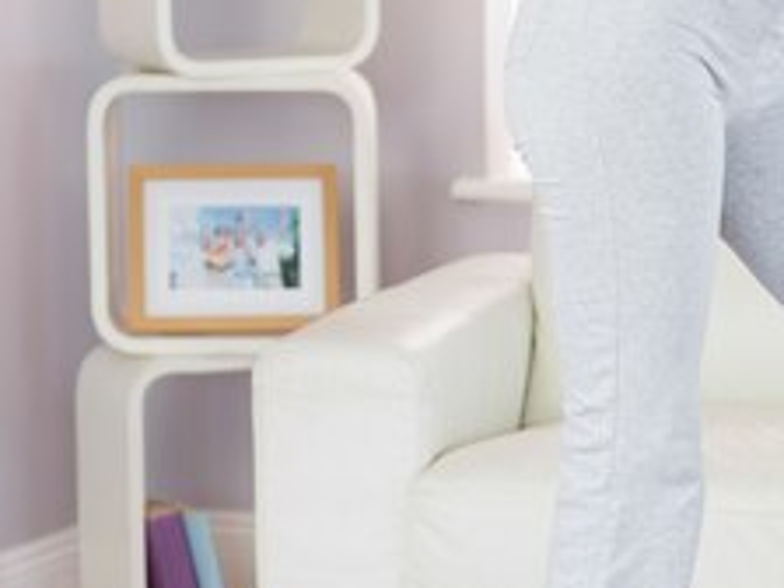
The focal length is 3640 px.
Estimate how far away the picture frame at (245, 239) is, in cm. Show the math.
Edge pixels: (124, 248), (342, 248)
Actual size ≈ 31.6 cm
Apparent size = 342 − 124 = 218 px
Depth = focal length × actual size ÷ apparent size = 3640 × 31.6 ÷ 218 = 527.6 cm
